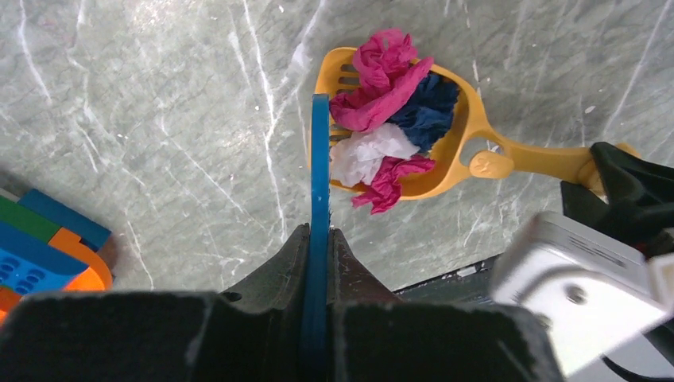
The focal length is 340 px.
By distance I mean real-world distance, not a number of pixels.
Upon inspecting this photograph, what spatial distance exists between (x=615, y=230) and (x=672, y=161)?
24.4cm

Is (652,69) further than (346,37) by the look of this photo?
Yes

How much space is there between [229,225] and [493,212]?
24.7cm

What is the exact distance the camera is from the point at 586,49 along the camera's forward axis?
24.8 cm

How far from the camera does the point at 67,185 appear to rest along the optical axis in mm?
265

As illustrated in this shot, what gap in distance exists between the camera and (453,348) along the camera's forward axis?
0.032 m

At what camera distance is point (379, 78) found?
0.196 metres

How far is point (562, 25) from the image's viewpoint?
0.774ft

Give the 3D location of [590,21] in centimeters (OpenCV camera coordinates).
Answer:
(17.8, -11.9, 23.7)

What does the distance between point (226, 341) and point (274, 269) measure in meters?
0.057

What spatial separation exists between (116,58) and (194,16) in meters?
0.059

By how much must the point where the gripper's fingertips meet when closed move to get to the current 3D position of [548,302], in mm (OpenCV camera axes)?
(82, 22, -27)

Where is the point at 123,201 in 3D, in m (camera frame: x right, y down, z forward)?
(-0.174, 0.007, 0.279)

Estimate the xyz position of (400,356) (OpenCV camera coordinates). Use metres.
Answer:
(0.006, 0.015, 0.032)

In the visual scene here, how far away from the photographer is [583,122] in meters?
0.282

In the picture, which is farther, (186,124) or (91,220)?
(91,220)

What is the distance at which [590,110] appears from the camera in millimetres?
276

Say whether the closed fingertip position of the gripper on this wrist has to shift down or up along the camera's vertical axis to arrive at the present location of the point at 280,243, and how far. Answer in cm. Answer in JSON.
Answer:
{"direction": "down", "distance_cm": 2.9}

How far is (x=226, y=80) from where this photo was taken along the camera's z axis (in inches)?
9.20

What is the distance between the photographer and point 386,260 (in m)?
0.350

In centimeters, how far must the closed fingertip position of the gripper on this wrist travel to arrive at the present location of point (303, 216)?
15.9

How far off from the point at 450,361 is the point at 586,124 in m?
0.329

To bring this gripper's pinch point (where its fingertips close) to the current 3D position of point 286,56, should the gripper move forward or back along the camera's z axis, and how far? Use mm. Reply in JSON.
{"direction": "forward", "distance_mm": 80}

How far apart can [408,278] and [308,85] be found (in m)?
0.231

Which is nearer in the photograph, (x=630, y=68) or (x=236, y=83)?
(x=236, y=83)
